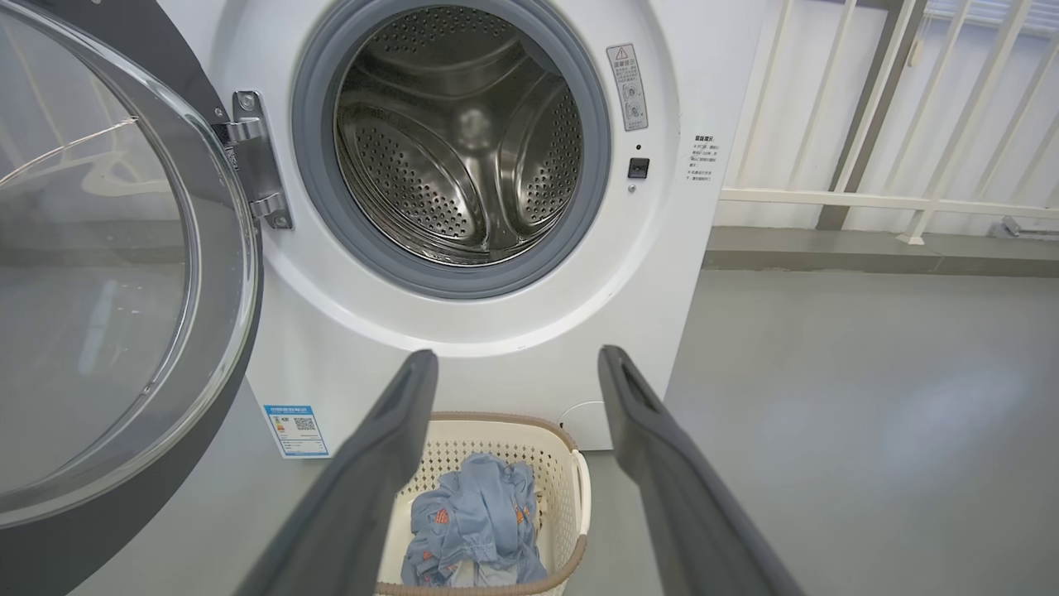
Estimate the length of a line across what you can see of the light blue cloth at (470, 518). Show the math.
Physical span ~ 14.1 cm
Edges: (411, 520), (535, 517)
Apparent span = sqrt((535 - 411)**2 + (520 - 517)**2) = 124 px
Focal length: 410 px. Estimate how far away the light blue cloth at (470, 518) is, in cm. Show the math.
Distance from the camera = focal length * physical span / apparent span = 410 * 14.1 / 124 = 46.6 cm
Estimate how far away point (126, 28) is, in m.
0.242
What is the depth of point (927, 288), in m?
1.231
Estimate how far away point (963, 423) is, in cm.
73.9
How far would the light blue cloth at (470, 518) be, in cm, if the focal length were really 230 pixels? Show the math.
Distance from the camera = focal length * physical span / apparent span = 230 * 14.1 / 124 = 26.2 cm
